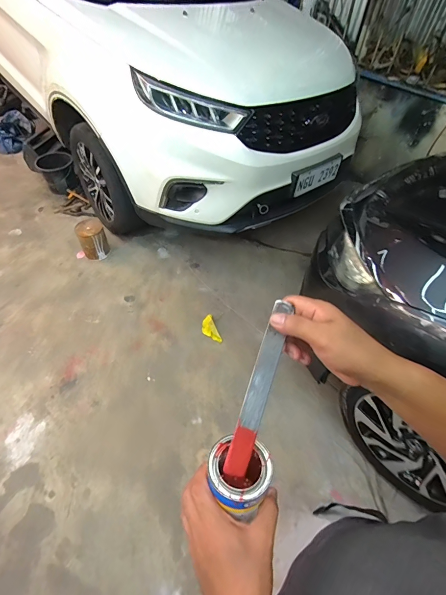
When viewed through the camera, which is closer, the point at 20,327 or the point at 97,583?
the point at 97,583

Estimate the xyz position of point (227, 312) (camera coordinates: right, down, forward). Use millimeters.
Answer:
(24, 90, 1879)

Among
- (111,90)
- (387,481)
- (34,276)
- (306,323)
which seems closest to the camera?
(306,323)

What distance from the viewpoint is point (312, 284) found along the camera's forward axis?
140.4 centimetres

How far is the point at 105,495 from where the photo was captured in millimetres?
1287

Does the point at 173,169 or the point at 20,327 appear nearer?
the point at 173,169

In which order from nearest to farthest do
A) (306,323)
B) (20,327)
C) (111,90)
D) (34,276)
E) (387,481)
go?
(306,323) < (387,481) < (111,90) < (20,327) < (34,276)

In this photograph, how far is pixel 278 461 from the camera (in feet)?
4.414

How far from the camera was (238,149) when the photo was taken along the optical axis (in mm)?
1581

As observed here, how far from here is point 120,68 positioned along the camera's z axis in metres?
1.539

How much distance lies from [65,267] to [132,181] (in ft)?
2.608

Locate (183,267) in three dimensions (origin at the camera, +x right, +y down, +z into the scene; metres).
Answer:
(-0.266, -0.201, 2.151)

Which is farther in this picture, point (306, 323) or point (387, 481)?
point (387, 481)

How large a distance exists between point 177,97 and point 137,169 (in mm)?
393

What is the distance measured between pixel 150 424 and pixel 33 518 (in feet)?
1.736

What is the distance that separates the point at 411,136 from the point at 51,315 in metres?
2.739

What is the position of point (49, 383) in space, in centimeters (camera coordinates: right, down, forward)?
(-85.2, 41.9, 158.2)

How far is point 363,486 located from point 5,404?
1.647 meters

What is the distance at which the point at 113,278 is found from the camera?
198.6cm

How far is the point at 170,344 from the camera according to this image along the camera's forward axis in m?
1.716

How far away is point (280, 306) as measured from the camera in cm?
36.5

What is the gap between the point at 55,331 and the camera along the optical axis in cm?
177.3

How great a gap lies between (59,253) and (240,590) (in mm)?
2284
